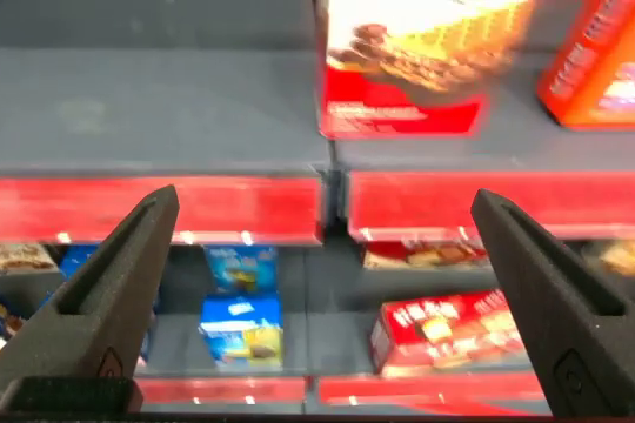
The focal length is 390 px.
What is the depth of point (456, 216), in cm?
24.3
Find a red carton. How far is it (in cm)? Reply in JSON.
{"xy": [439, 333], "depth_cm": 47.7}
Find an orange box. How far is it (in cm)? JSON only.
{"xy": [609, 82], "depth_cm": 22.8}
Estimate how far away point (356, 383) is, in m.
0.549
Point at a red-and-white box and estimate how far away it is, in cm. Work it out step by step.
Location: (415, 53)
Edge pixels: (322, 69), (505, 69)
Apparent span = 505 − 322 = 183 px
Real span ≈ 10.2 cm
Distance from the camera = focal length × real span ÷ apparent span = 390 × 10.2 ÷ 183 = 21.7 cm
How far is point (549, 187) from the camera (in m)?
0.231
